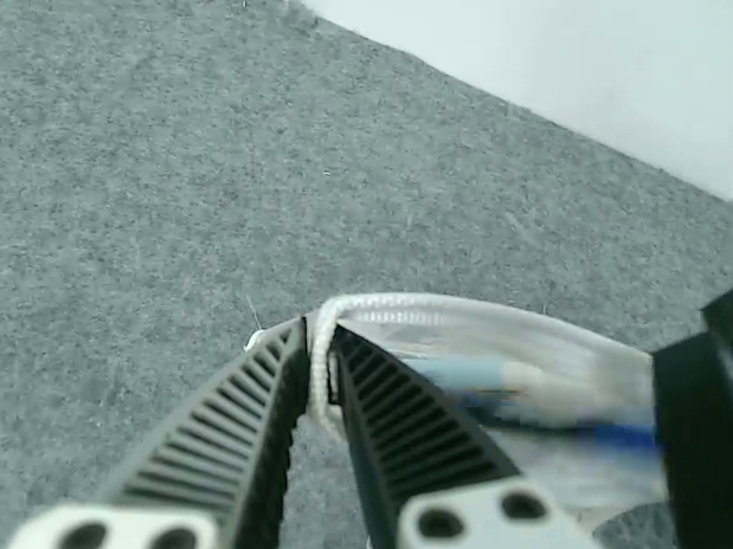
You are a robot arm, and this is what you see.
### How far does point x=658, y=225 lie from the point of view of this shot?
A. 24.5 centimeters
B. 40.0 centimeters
B

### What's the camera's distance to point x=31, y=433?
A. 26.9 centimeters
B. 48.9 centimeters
A

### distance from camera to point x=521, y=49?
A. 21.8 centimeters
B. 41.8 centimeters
B

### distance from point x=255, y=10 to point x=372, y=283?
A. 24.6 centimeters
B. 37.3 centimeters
A

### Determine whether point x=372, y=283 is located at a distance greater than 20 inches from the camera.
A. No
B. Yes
A

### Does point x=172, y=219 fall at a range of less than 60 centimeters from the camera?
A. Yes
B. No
A

